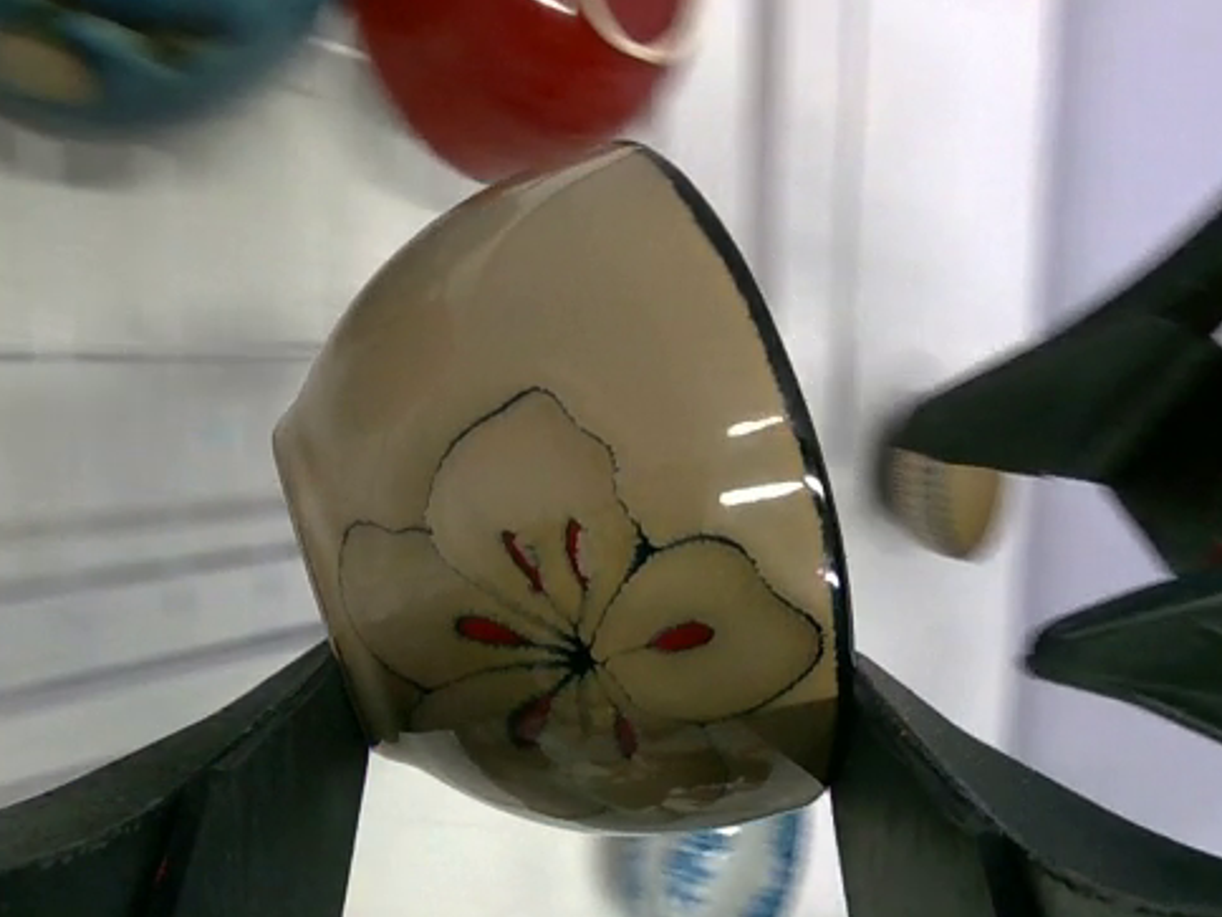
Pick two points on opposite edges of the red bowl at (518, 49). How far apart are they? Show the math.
True size: about 9.1 cm
Edges: (372, 59), (682, 59)
Apparent size = 682 - 372 = 310 px
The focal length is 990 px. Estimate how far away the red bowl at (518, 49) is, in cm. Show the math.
Depth = focal length * true size / apparent size = 990 * 9.1 / 310 = 29.1 cm
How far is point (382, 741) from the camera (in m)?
0.13
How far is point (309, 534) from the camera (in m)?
0.13
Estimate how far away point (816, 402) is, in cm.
58.0
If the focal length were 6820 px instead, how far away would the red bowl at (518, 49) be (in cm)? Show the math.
Depth = focal length * true size / apparent size = 6820 * 9.1 / 310 = 200.2 cm
